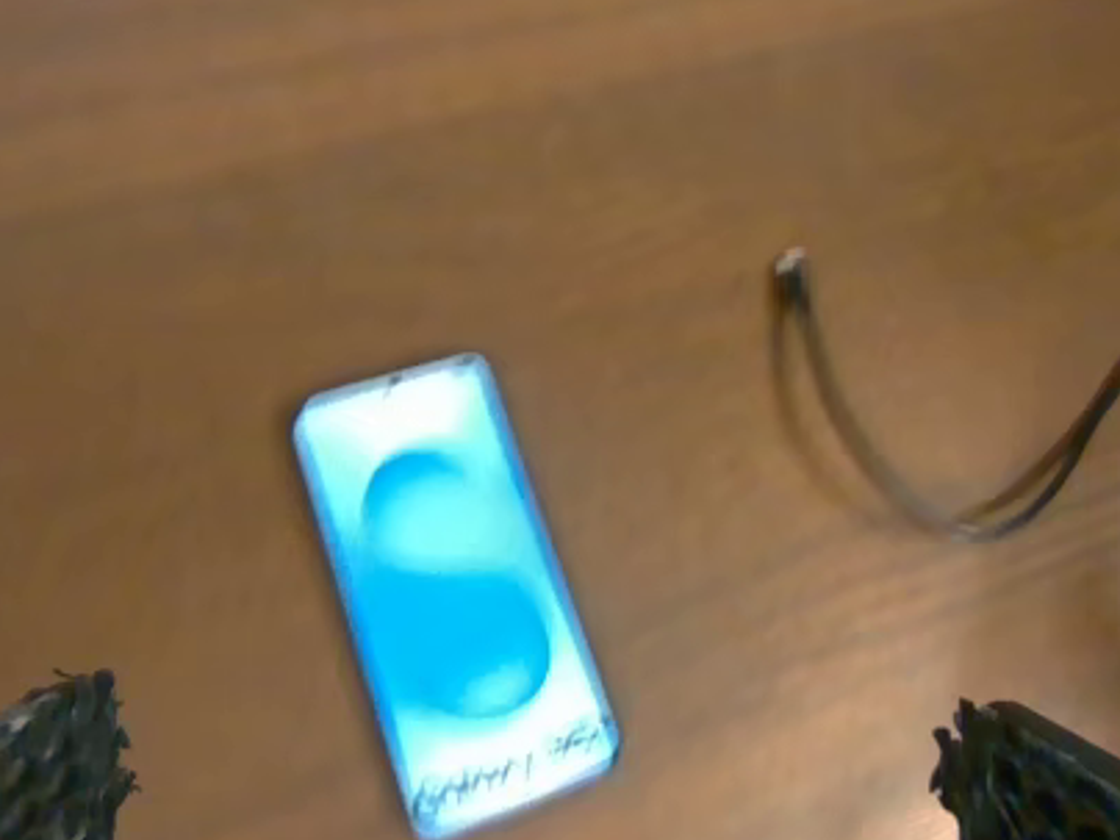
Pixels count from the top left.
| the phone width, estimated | 7.7 cm |
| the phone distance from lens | 31.1 cm |
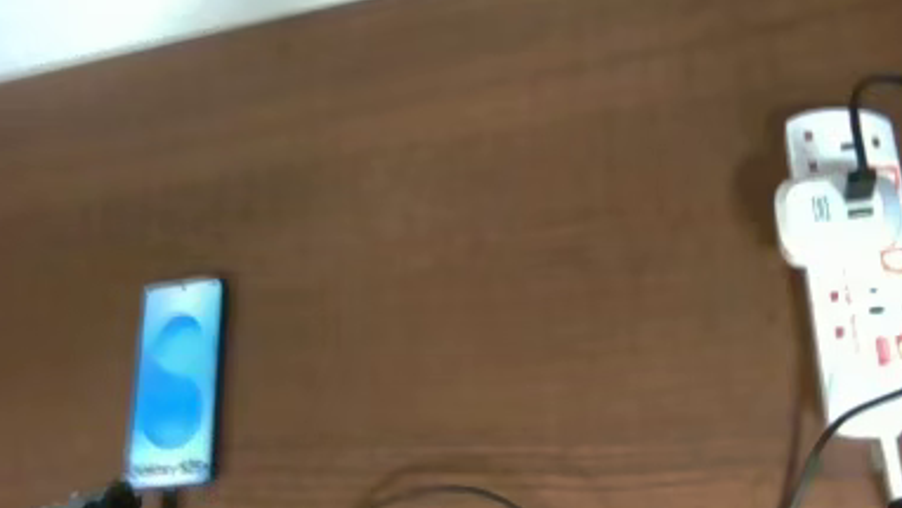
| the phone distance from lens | 56.9 cm |
